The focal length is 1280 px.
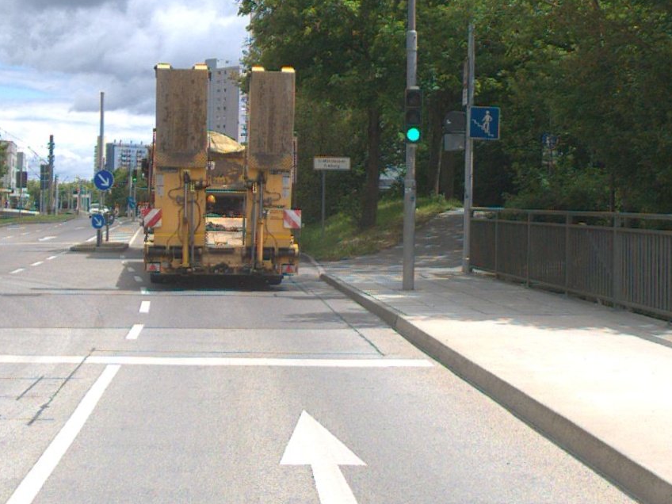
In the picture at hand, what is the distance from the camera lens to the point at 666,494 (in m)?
6.72

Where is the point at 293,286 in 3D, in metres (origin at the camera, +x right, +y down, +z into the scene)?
(-0.75, 0.57, 22.33)

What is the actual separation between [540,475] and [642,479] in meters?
0.58

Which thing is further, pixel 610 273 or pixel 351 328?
pixel 610 273

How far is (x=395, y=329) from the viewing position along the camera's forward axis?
15.5 meters

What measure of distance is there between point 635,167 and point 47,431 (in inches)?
547

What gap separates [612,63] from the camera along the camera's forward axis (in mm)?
20474

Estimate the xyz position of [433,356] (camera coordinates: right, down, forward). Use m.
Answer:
(0.98, 1.00, 13.06)

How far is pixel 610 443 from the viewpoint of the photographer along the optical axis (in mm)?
7611

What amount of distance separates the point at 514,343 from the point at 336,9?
21.1 m

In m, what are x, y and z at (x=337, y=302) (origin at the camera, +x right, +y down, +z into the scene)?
(0.03, 0.71, 19.21)

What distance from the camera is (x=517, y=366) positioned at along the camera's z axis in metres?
11.0

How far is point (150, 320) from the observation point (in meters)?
16.0

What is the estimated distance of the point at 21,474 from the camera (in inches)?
288

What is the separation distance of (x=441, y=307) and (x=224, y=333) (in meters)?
3.34

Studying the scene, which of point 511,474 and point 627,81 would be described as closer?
point 511,474

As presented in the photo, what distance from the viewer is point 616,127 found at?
20396mm

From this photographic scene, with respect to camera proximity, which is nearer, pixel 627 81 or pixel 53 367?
pixel 53 367

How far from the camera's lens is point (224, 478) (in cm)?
731

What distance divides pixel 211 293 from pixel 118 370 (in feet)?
27.7

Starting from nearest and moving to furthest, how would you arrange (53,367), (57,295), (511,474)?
(511,474), (53,367), (57,295)

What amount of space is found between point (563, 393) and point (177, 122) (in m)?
11.7

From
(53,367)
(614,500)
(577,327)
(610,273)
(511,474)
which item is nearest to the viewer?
(614,500)
